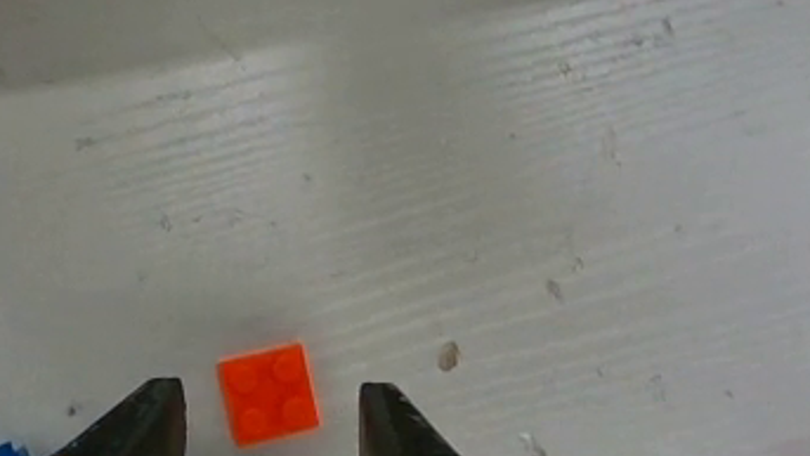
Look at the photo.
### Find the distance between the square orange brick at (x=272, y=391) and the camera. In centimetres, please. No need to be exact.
17 centimetres.

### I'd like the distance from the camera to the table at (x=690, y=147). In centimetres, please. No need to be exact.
18 centimetres.

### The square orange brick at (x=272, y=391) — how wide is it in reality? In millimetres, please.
16 millimetres.

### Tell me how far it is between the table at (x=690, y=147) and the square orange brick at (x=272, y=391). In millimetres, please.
96 millimetres.

